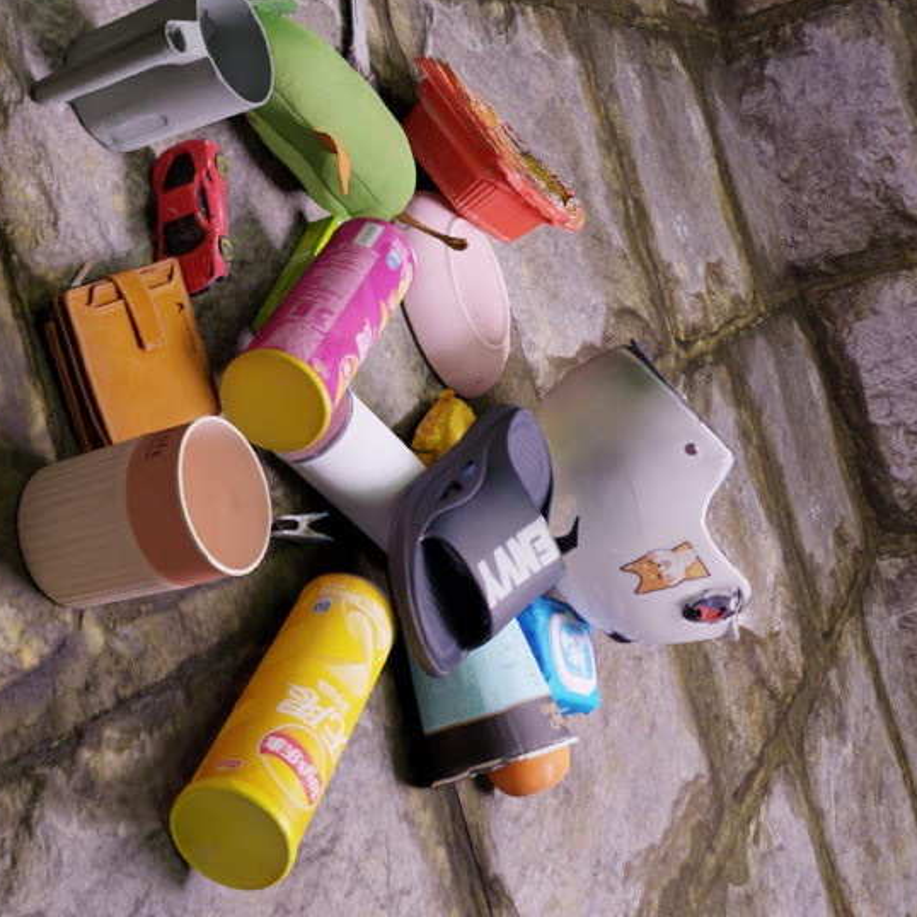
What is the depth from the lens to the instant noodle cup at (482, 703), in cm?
112.7
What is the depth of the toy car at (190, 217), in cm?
99.4
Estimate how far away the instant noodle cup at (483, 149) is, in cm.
140.7
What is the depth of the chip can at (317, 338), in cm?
103.8
